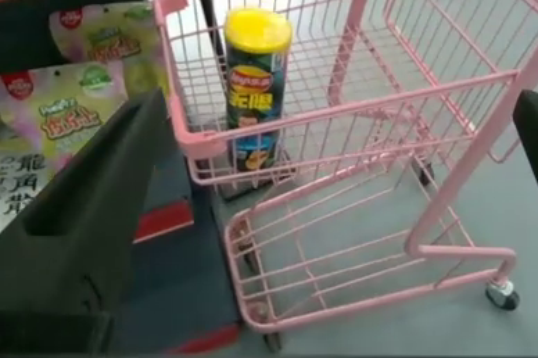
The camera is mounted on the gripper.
Prompt: Provide the 3D position vector of the yellow lid in the camera's frame, axes x right, y down, z forward, in centimetres.
Response: (-4.0, -9.2, 45.0)

